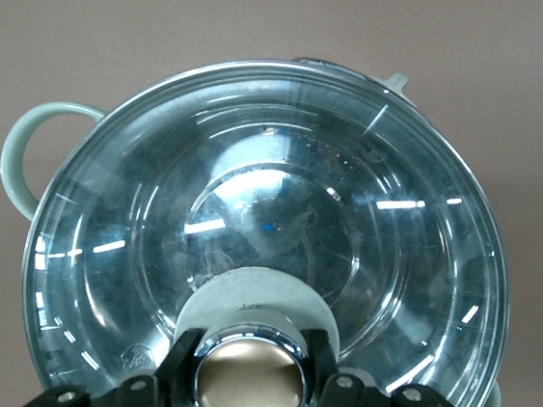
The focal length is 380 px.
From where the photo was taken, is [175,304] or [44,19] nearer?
[175,304]

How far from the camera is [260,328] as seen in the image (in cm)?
13.2

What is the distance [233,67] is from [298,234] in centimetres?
10.0

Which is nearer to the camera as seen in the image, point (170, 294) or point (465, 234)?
point (465, 234)

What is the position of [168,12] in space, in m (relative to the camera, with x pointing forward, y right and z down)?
(0.296, -0.081, -0.151)

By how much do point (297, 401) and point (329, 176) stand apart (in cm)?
12.4

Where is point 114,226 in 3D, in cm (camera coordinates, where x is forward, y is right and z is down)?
(20.7, -8.7, 1.3)

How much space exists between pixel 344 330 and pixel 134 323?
4.92 inches

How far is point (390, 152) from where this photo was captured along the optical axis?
193 mm

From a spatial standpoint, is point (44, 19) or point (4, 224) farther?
point (4, 224)

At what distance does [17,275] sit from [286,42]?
12.18 inches

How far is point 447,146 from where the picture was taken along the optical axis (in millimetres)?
178

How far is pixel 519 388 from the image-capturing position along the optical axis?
333mm

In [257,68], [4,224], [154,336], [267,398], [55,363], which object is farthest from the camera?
[4,224]

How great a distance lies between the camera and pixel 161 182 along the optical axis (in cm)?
21.3

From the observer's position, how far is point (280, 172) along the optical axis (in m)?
0.215

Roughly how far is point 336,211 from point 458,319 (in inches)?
3.47

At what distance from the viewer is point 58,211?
0.603 ft

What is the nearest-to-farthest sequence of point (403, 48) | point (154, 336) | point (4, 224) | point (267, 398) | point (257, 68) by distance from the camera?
point (267, 398) → point (257, 68) → point (154, 336) → point (403, 48) → point (4, 224)

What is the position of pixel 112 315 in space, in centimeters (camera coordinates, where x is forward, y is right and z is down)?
(21.5, -9.2, 6.5)

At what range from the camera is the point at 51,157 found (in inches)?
12.51

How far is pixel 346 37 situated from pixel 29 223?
1.019ft

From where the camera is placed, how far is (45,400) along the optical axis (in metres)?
0.106
